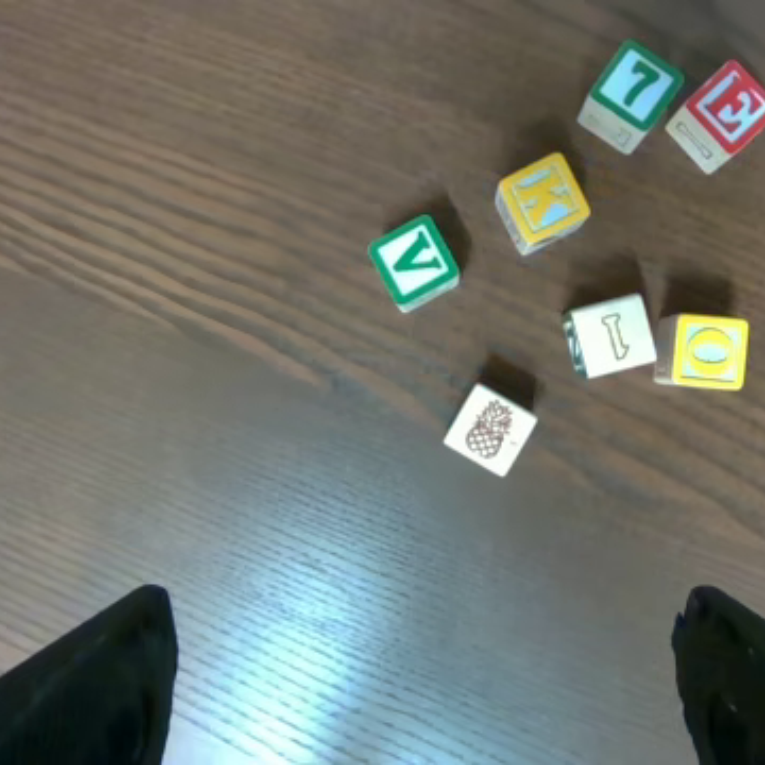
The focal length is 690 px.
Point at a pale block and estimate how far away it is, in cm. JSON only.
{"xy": [491, 426], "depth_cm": 29.3}
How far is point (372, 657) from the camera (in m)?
0.327
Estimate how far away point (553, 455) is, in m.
0.322
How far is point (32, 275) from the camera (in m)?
0.334
